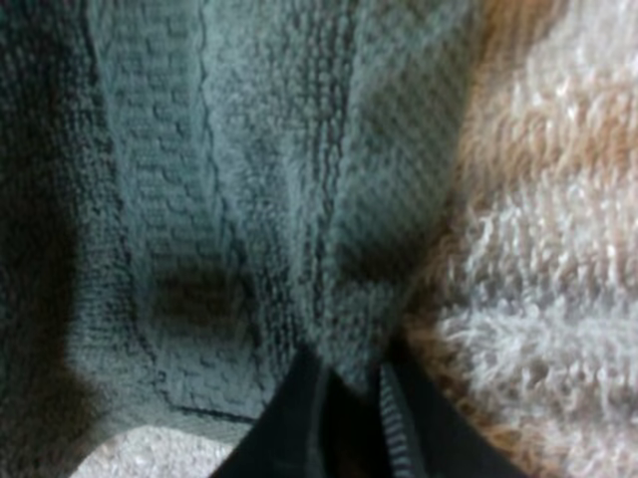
[INFO] farther item, the spot at pixel 211,424 vs the spot at pixel 258,64: the spot at pixel 211,424
[INFO] farther item, the spot at pixel 462,72 vs the spot at pixel 154,288: the spot at pixel 154,288
[INFO] farther item, the spot at pixel 421,221 vs the spot at pixel 21,307: the spot at pixel 21,307
[INFO] the spot at pixel 249,259 distance from viewpoint: 12.6 cm
[INFO] d(the spot at pixel 154,288, the spot at pixel 258,64): 5.9 cm
[INFO] the spot at pixel 211,424 → the spot at pixel 421,221 length: 7.9 cm
[INFO] line length the spot at pixel 21,307 to the spot at pixel 462,72: 11.3 cm
